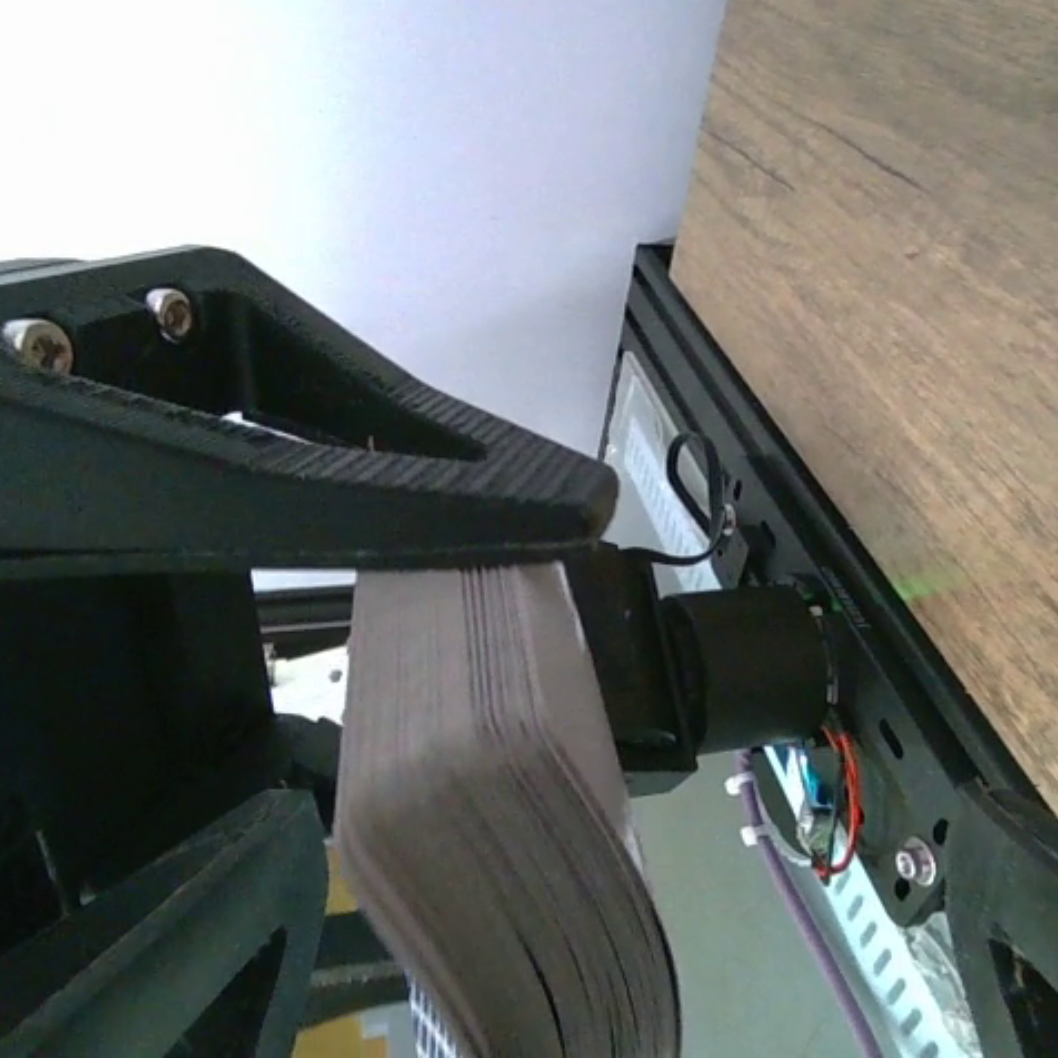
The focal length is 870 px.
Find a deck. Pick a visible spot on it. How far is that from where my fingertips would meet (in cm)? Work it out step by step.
Where the fingertips would meet: at (634, 837), depth ≈ 9.5 cm
Deck: at (503, 836), depth ≈ 6.3 cm
Forward = object depth - fingertip depth = 6.3 - 9.5 = -3.2 cm
Right of the fingertips ≈ -1.0 cm
Down from the fingertips ≈ -1.2 cm
Straight-line distance = √(forward² + right² + down²) = √((-3.2)² + (-1.0)² + (-1.2)²) = 3.6 cm
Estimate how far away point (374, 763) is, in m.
0.062
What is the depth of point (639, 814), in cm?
60.0
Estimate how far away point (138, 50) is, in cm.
40.7
